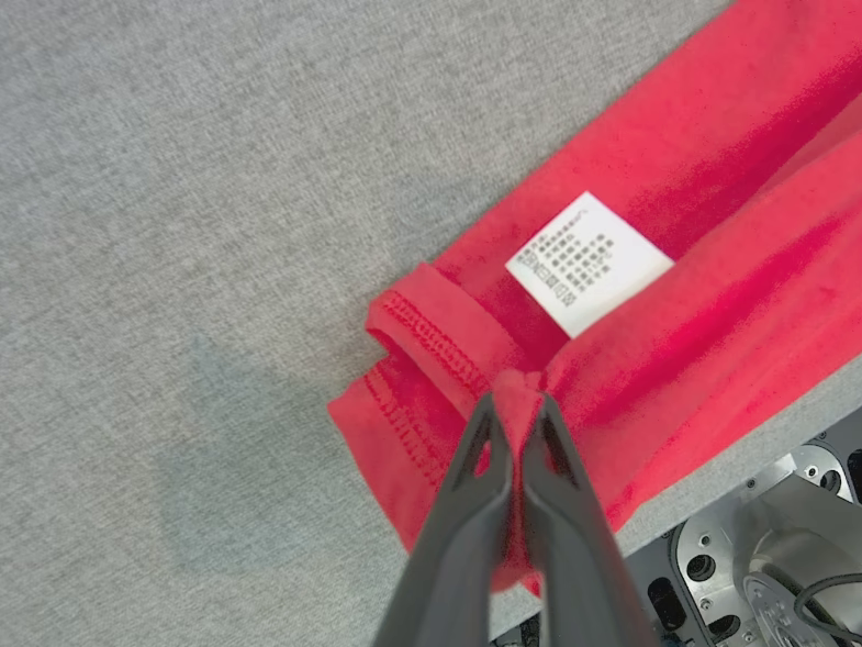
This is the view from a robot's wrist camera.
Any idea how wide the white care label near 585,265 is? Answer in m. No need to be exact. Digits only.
0.03

